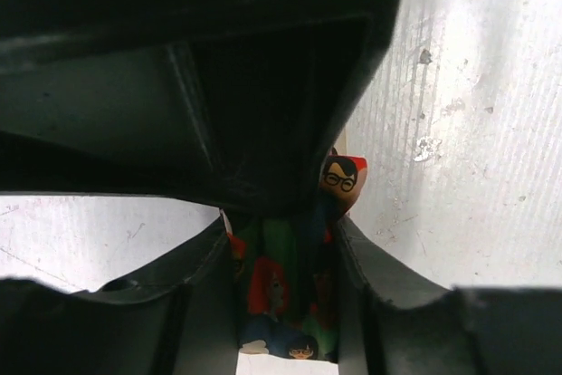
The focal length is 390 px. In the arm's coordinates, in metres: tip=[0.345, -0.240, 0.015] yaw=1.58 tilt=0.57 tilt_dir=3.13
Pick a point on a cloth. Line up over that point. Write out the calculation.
Cloth: pixel (281, 247)
Where the gripper would land: (289, 213)
Offset right in the image ≈ -0.001 m
Offset up in the image ≈ 0.007 m (measured parallel to the ground, though from here the point appears below the landing spot)
Image right, in the arm's axes = (cos(yaw), sin(yaw)) = (cos(1.58), sin(1.58)) = (-0.009, 1.000)
Image up, in the arm's axes = (-sin(yaw), cos(yaw)) = (-1.000, -0.009)
Move = offset right × image right + offset up × image up = -0.001 × (-0.009, 1.000) + 0.007 × (-1.000, -0.009) = (-0.007, -0.001) m
Target = tip + move = (0.345, -0.240) + (-0.007, -0.001) = (0.338, -0.241) m
Length of the move = √((-0.007)² + (-0.001)²) = 0.007 m
Lined up already (within 0.02 m)? 0.007 < 0.02, so yes
